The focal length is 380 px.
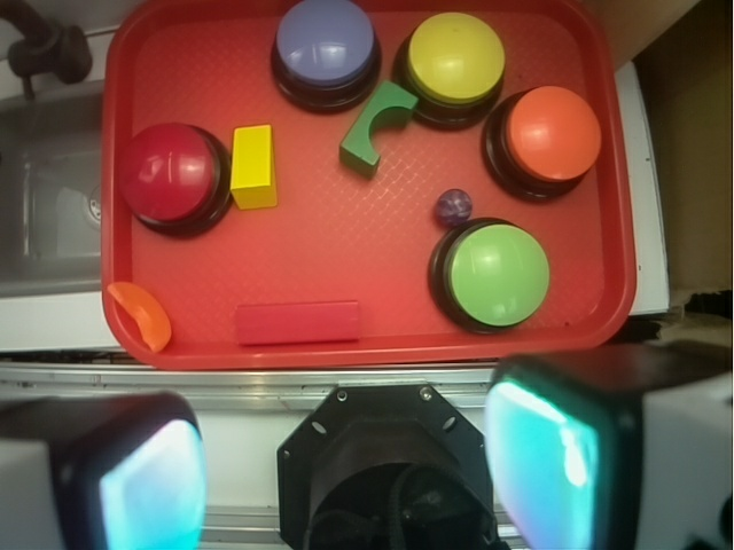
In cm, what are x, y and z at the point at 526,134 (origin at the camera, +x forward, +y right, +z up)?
(26.3, 12.7, 10.4)

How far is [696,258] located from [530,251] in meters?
0.155

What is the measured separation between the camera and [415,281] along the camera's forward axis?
11.59 inches

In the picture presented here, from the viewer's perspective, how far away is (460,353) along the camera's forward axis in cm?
28.1

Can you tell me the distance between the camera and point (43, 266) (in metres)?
0.292

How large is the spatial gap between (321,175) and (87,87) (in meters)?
0.216

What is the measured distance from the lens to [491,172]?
0.975ft

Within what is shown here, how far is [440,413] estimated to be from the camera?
0.873 ft

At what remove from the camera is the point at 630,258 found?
282 millimetres

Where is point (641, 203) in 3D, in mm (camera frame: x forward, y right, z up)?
(305, 250, 66)

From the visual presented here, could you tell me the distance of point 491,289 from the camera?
0.848ft

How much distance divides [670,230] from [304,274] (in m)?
0.312

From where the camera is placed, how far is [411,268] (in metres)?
0.295

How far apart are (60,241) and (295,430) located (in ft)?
0.795

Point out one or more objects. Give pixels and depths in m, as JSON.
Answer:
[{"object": "small marbled purple ball", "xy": [454, 206], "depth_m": 0.271}, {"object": "purple button", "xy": [328, 49], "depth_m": 0.264}, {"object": "green button", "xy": [492, 272], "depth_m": 0.258}, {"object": "red tray", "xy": [379, 258], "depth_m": 0.294}, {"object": "orange button", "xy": [551, 136], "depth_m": 0.262}]
